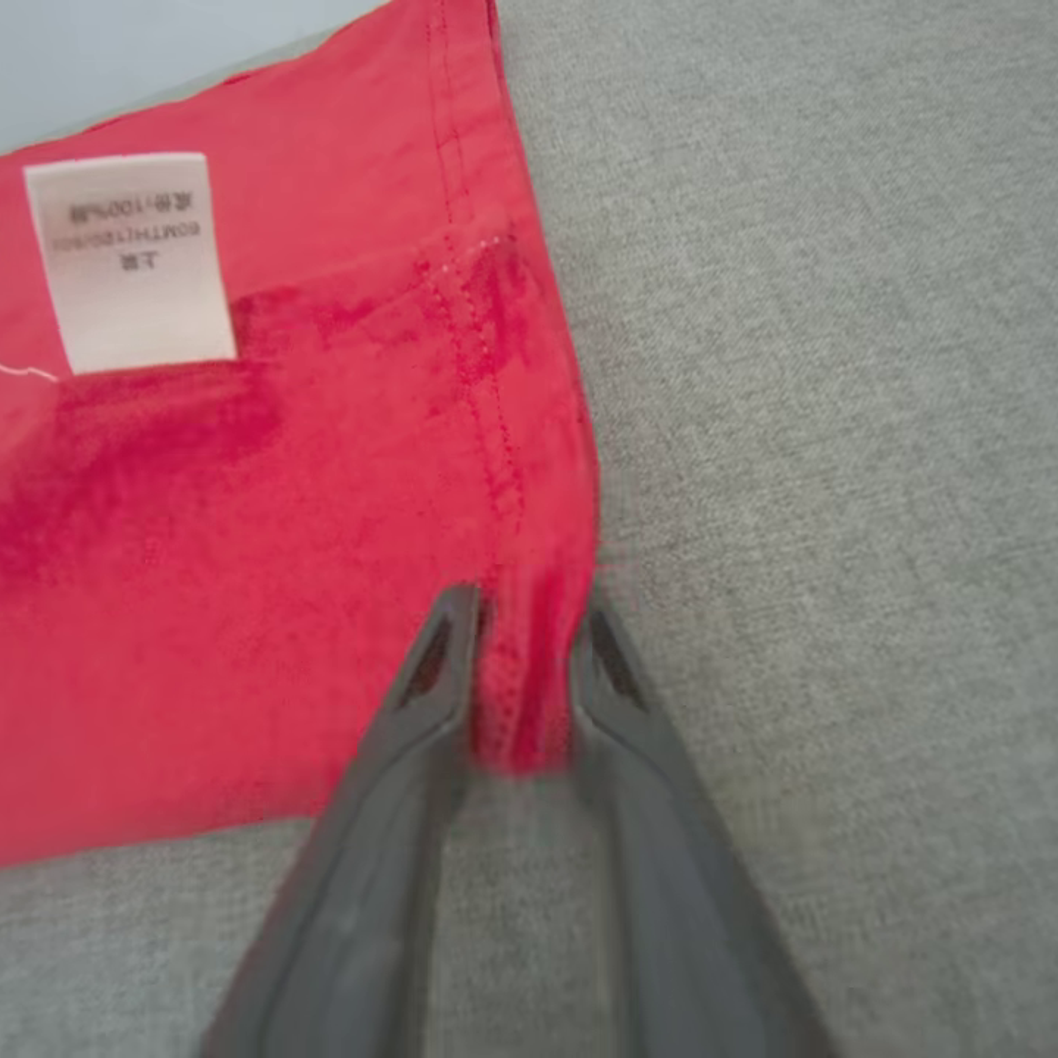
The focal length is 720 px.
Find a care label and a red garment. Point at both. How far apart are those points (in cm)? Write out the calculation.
Care label: at (124, 207), depth ~ 10.9 cm
Red garment: at (19, 604), depth ~ 11.6 cm
Difference in the image plane ~ 6.5 cm
Depth difference = 11.6 - 10.9 = 0.7 cm
Straight-line distance = sqrt(difference in the image plane**2 + depth difference**2) = sqrt(6.5**2 + 0.7**2) = 6.5 cm
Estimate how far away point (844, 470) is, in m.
0.108
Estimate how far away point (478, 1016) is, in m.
0.086
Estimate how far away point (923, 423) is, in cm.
11.0
